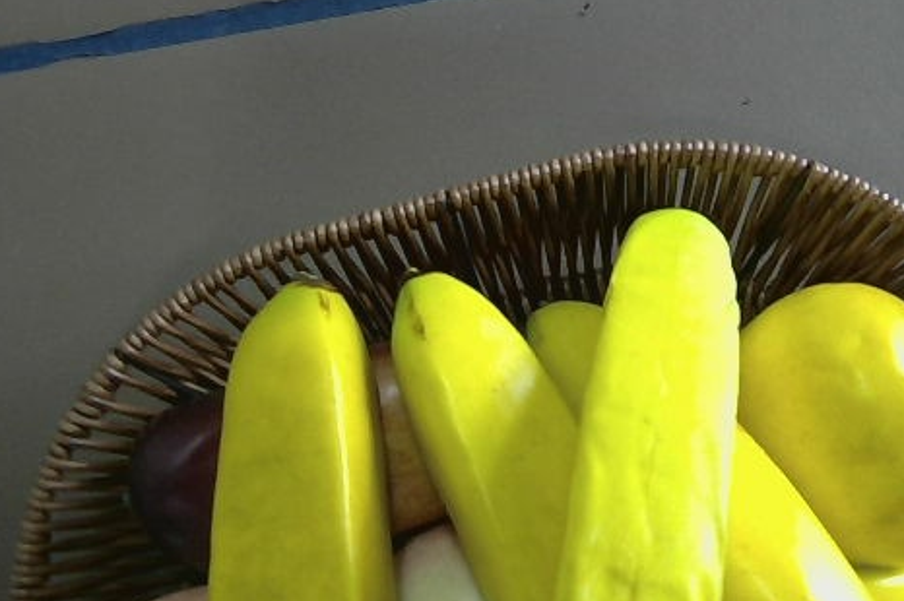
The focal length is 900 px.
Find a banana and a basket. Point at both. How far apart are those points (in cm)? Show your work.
Banana: pixel (299, 580), depth ≈ 20.2 cm
Basket: pixel (532, 235), depth ≈ 28.0 cm
Offset in the image plane ≈ 9.5 cm
Depth offset = 28.0 - 20.2 = 7.8 cm
Straight-line distance = sqrt(offset in the image plane^2 + depth offset^2) = sqrt(9.5^2 + 7.8^2) = 12.3 cm
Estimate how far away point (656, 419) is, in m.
0.19
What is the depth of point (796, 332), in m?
0.24
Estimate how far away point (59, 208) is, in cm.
31.9
